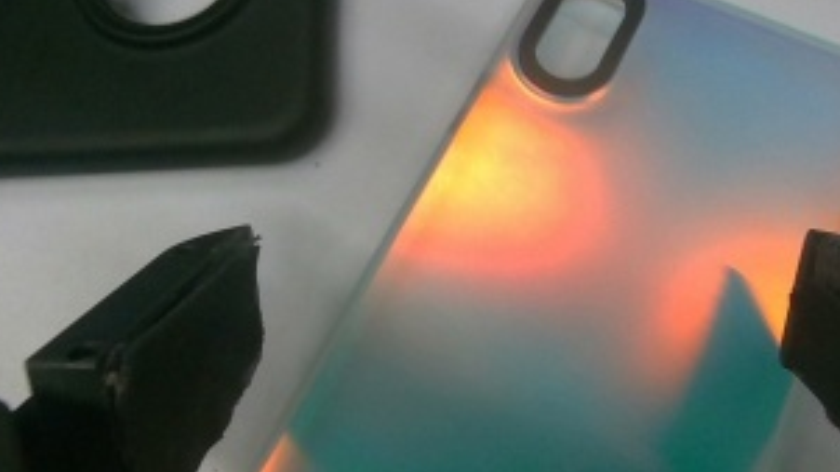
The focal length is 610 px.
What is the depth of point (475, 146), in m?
0.120
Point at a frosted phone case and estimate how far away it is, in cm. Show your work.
Position in the image: (540, 406)
Opposite edges: (384, 248), (780, 401)
Apparent size = √((780 − 384)² + (401 − 248)²) = 425 px
Real size ≈ 7.6 cm
Depth = focal length × real size / apparent size = 610 × 7.6 / 425 = 10.9 cm
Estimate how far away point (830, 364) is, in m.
0.079
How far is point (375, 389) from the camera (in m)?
0.109
